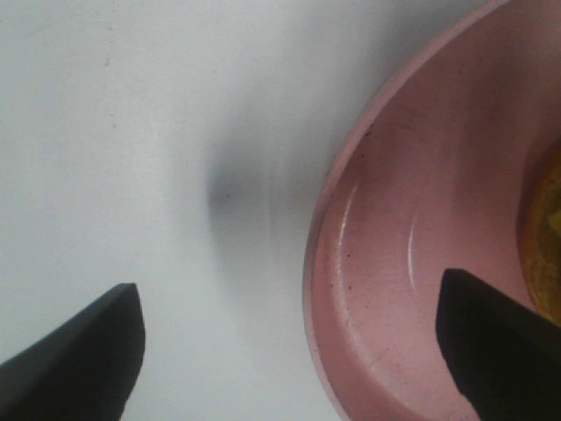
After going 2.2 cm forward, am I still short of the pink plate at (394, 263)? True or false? True
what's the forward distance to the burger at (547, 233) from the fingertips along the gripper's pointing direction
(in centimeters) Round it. 4 cm
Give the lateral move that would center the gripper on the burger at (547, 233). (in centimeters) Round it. Right 10 cm
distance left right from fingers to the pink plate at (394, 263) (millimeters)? Right 45 mm
